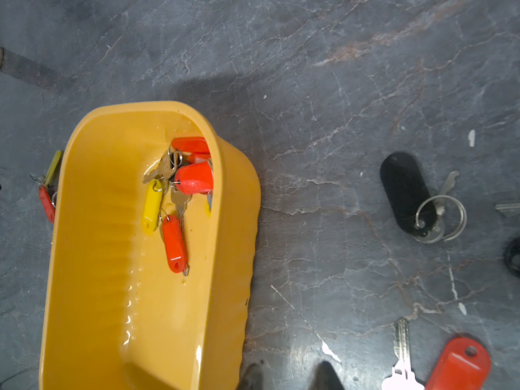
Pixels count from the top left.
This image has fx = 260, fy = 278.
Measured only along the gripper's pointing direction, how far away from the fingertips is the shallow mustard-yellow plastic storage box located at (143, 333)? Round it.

12 centimeters

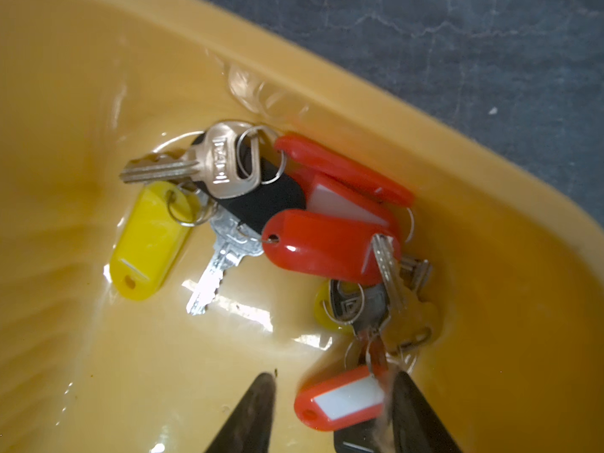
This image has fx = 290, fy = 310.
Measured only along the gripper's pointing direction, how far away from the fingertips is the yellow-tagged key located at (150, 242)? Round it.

3 centimeters

